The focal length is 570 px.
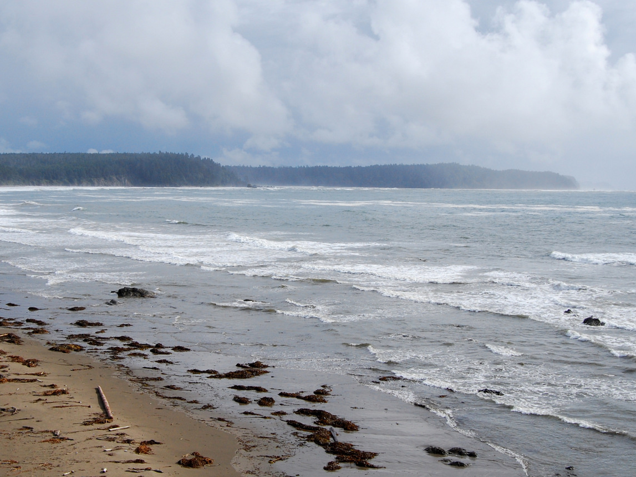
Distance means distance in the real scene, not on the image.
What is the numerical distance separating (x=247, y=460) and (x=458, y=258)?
68.1 ft

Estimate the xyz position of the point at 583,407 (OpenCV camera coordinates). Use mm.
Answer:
(3851, 2458, 8486)

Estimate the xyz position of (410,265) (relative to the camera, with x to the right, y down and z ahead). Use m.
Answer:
(3.75, 1.09, 23.28)

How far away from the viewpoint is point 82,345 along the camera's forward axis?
10.7 meters

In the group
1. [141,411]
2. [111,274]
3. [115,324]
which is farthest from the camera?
[111,274]

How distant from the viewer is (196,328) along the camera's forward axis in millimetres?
12527

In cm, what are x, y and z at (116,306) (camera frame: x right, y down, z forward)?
(-520, 175, 1444)

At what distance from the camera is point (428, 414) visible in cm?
808

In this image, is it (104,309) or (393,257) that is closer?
(104,309)

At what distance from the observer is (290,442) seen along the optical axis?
22.4 ft

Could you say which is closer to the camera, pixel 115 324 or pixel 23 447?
pixel 23 447

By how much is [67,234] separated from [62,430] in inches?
1111

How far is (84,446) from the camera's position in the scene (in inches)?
239

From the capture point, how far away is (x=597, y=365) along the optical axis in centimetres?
1054

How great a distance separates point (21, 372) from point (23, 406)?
1746 millimetres

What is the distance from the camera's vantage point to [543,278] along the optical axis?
2055 centimetres

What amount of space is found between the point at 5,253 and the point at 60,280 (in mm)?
7455

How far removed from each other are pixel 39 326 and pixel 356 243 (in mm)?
21283

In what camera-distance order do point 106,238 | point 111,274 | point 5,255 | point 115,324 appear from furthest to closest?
point 106,238
point 5,255
point 111,274
point 115,324

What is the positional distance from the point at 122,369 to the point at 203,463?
3.90 metres

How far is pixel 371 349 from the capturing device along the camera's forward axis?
1123 centimetres

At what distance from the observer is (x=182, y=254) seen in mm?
25350

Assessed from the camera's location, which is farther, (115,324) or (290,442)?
(115,324)
